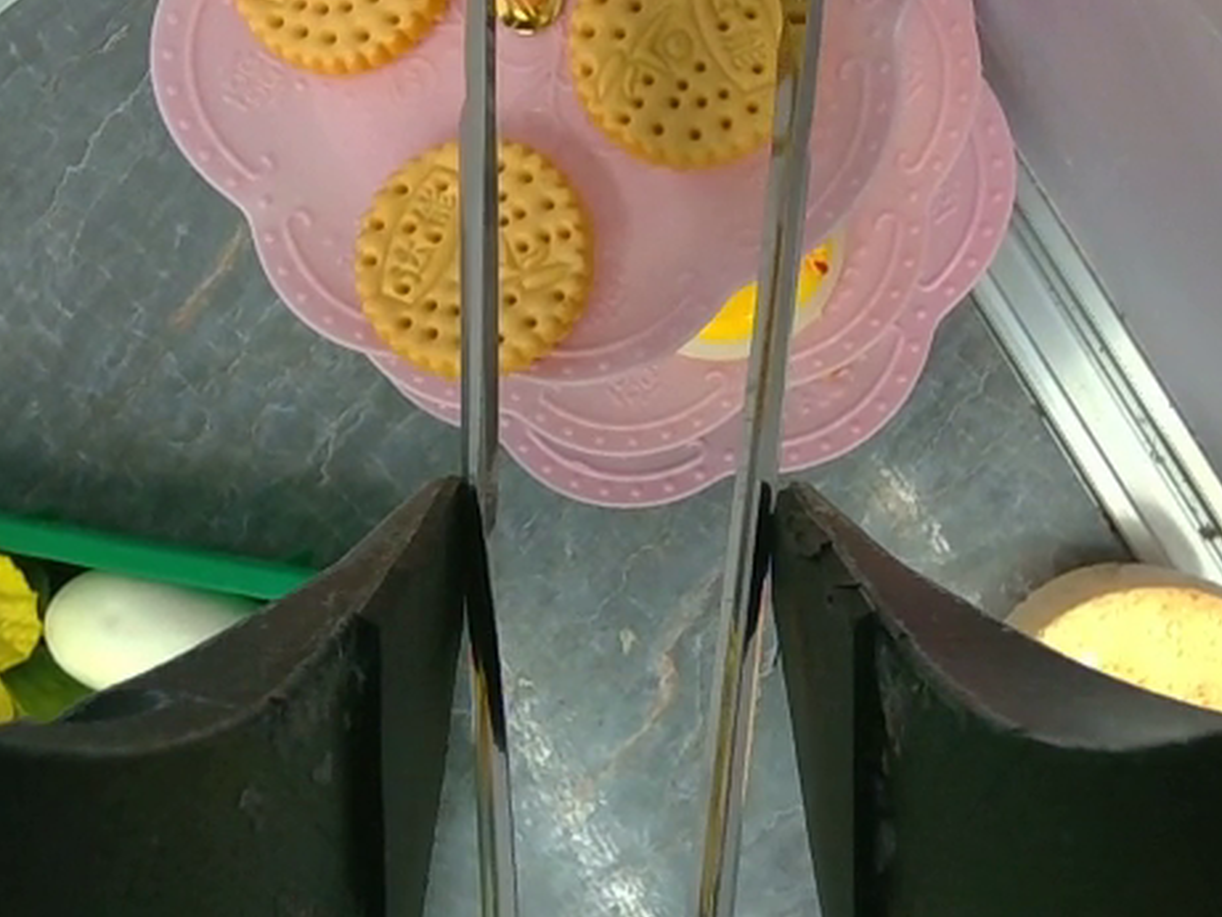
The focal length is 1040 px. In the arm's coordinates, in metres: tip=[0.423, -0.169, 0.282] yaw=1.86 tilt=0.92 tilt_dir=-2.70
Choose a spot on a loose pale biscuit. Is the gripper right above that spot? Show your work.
Loose pale biscuit: at (1167, 642)
Going straight down, the gripper lands at: (742, 438)
Gap right in the image ≈ 0.143 m
Gap up in the image ≈ -0.069 m
Image right, in the arm's axes = (cos(yaw), sin(yaw)) = (cos(1.86), sin(1.86)) = (-0.285, 0.958)
Image up, in the arm's axes = (-sin(yaw), cos(yaw)) = (-0.958, -0.285)
Move = gap right × image right + gap up × image up = 0.143 × (-0.285, 0.958) + (-0.069) × (-0.958, -0.285) = (0.025, 0.157) m
Goal = tip + move = (0.423, -0.169) + (0.025, 0.157) = (0.448, -0.012) m
Length of the move = √(0.025² + 0.157²) = 0.159 m
Lined up (within 0.02 m)? 0.159 ≥ 0.02, so no
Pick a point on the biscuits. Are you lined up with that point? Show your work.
Biscuits: at (542, 255)
Going straight down, the gripper lands at: (742, 438)
Gap right in the image ≈ -0.024 m
Gap up in the image ≈ 0.043 m
Image right, in the arm's axes = (cos(yaw), sin(yaw)) = (cos(1.86), sin(1.86)) = (-0.285, 0.958)
Image up, in the arm's axes = (-sin(yaw), cos(yaw)) = (-0.958, -0.285)
Move = gap right × image right + gap up × image up = -0.024 × (-0.285, 0.958) + 0.043 × (-0.958, -0.285) = (-0.034, -0.035) m
Goal = tip + move = (0.423, -0.169) + (-0.034, -0.035) = (0.389, -0.204) m
Length of the move = √((-0.034)² + (-0.035)²) = 0.049 m
Lined up (within 0.02 m)? 0.049 ≥ 0.02, so no
